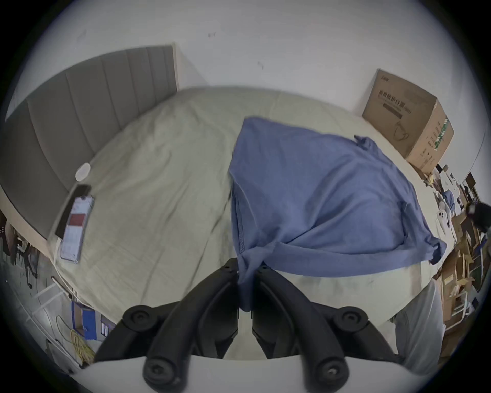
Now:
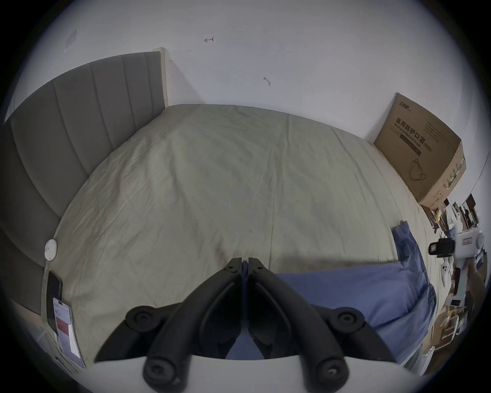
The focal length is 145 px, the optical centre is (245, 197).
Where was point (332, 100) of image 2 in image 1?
[317, 78]
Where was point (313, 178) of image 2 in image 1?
[292, 118]
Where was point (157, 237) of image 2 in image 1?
[185, 138]
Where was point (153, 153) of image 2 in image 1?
[177, 110]
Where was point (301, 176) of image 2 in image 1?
[282, 117]
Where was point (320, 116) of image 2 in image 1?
[308, 92]
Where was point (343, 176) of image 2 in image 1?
[319, 121]
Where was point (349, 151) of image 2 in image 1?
[330, 113]
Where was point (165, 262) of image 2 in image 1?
[189, 146]
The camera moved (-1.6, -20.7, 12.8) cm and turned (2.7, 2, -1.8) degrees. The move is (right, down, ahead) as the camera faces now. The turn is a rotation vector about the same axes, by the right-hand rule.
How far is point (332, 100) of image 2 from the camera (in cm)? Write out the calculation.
Same point in image 1: (317, 78)
Lens distortion: too large to triangulate
Depth: about 64.9 cm
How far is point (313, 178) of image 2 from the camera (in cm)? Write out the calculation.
Same point in image 1: (292, 118)
Lens distortion: too large to triangulate
Depth: about 35.2 cm
